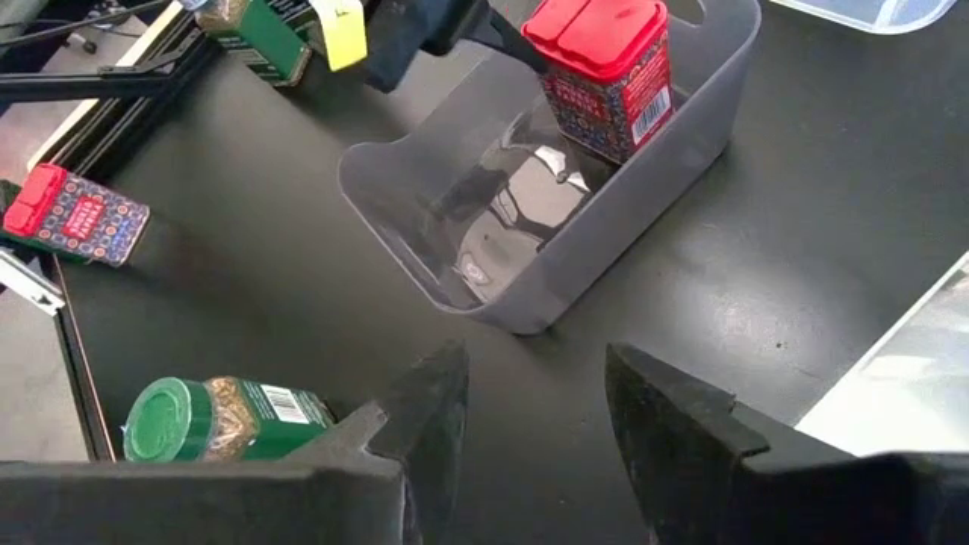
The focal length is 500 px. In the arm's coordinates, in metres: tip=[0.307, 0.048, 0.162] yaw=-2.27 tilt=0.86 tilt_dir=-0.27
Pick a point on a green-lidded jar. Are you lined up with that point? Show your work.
Green-lidded jar: pixel (223, 418)
Going straight down, the gripper lands at: (657, 433)
Error right in the image ≈ -0.186 m
Error up in the image ≈ 0.005 m
Image right, in the arm's axes = (cos(yaw), sin(yaw)) = (cos(-2.27), sin(-2.27)) = (-0.644, -0.765)
Image up, in the arm's axes = (-sin(yaw), cos(yaw)) = (0.765, -0.644)
Move = error right × image right + error up × image up = -0.186 × (-0.644, -0.765) + 0.005 × (0.765, -0.644) = (0.124, 0.139) m
Target = tip + move = (0.307, 0.048) + (0.124, 0.139) = (0.431, 0.187) m
Distance to move = √(0.124² + 0.139²) = 0.186 m
Lined up (within 0.02 m)? 0.186 ≥ 0.02, so no
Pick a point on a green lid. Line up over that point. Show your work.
Green lid: pixel (170, 417)
Going straight down, the gripper lands at: (657, 433)
Error right in the image ≈ -0.198 m
Error up in the image ≈ 0.004 m
Image right, in the arm's axes = (cos(yaw), sin(yaw)) = (cos(-2.27), sin(-2.27)) = (-0.644, -0.765)
Image up, in the arm's axes = (-sin(yaw), cos(yaw)) = (0.765, -0.644)
Move = error right × image right + error up × image up = -0.198 × (-0.644, -0.765) + 0.004 × (0.765, -0.644) = (0.131, 0.149) m
Target = tip + move = (0.307, 0.048) + (0.131, 0.149) = (0.438, 0.197) m
Distance to move = √(0.131² + 0.149²) = 0.198 m
Already lined up (within 0.02 m)? 0.198 ≥ 0.02, so no
